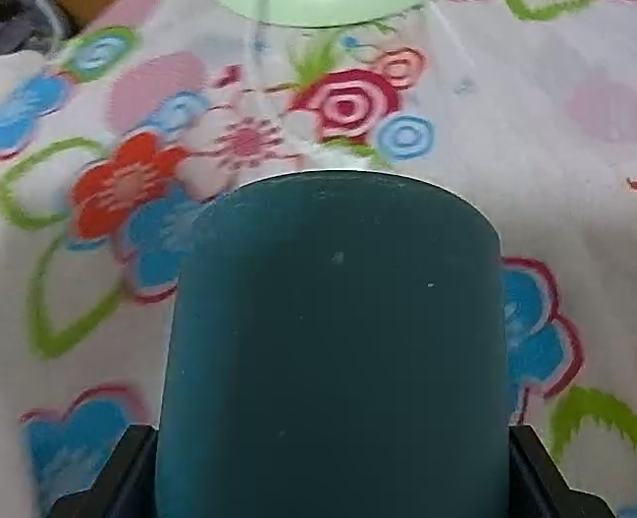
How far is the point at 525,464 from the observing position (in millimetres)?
97

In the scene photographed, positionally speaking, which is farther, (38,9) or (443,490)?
(38,9)

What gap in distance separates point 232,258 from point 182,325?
0.051ft

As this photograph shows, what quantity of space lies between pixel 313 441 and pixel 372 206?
1.53 inches

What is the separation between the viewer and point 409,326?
0.09 meters

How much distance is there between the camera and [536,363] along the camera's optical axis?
0.22m

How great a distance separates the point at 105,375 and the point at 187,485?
17.2 centimetres

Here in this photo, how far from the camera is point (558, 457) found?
0.20 m

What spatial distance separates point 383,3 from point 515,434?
0.955 ft

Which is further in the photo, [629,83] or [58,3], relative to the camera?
[58,3]

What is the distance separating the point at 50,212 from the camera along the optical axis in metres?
0.30

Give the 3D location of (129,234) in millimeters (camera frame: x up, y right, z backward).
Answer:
(12, -91, -281)

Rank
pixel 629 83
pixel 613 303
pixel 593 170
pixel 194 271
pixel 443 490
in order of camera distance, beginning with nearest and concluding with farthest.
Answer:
pixel 443 490
pixel 194 271
pixel 613 303
pixel 593 170
pixel 629 83

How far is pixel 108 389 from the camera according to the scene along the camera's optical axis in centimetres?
24.1

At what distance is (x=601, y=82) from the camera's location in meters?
0.29

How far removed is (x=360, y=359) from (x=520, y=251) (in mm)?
176

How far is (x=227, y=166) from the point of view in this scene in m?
0.29

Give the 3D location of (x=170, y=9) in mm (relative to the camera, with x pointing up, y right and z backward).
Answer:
(167, -99, -372)

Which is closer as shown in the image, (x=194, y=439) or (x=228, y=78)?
(x=194, y=439)

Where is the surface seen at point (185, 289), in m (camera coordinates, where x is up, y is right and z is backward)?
(-0.005, -0.024, -0.107)

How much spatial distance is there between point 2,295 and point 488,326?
0.26 metres

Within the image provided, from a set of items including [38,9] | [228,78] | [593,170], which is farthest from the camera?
[38,9]

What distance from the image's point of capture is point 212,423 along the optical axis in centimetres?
9.1
